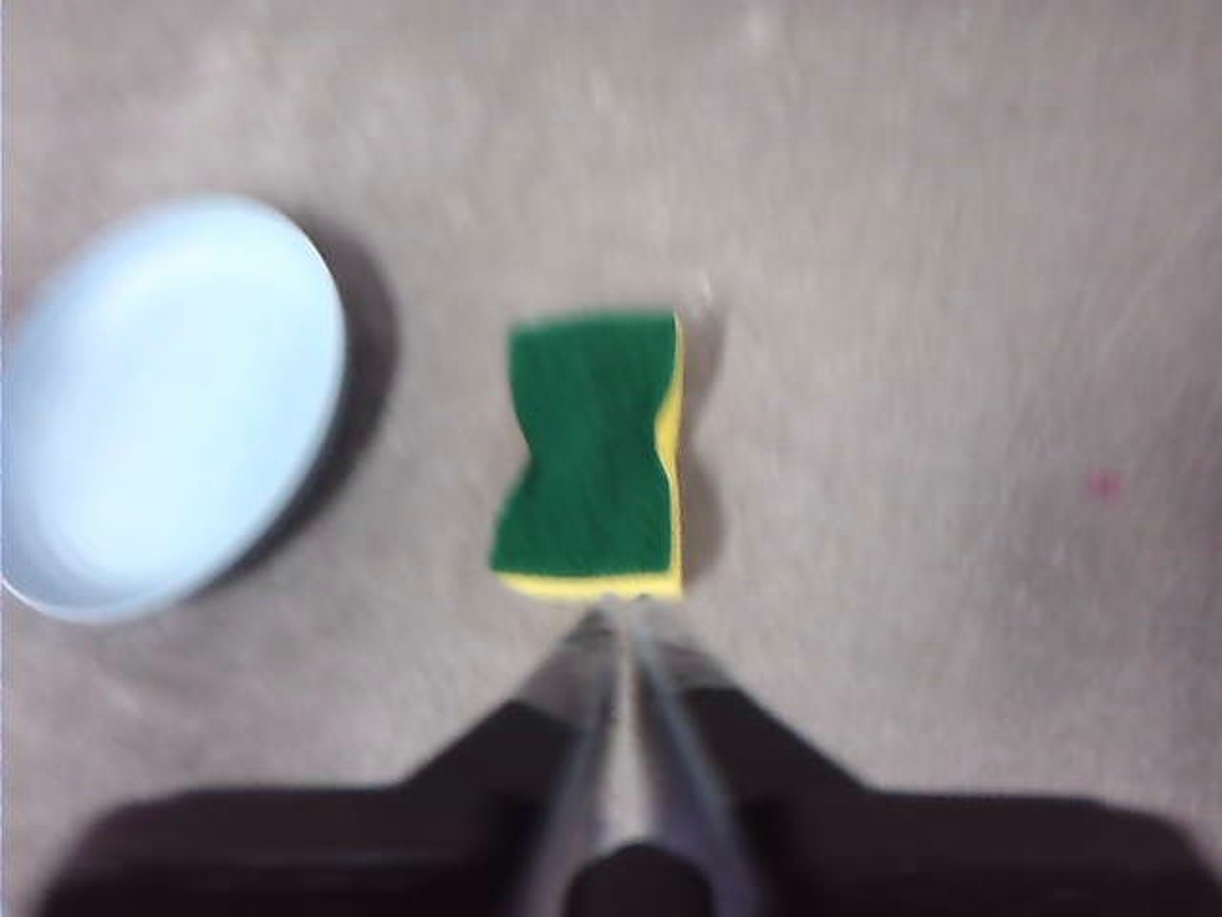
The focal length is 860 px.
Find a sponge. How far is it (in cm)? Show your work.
Position in the image: (587, 530)
Opposite edges: (585, 599), (588, 314)
Apparent span = sqrt((588 - 585)^2 + (599 - 314)^2) = 285 px
Physical span: about 10.3 cm
Depth = focal length * physical span / apparent span = 860 * 10.3 / 285 = 31.1 cm
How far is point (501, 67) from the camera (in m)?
0.42
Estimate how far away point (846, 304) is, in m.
0.33
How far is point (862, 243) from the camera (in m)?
0.33
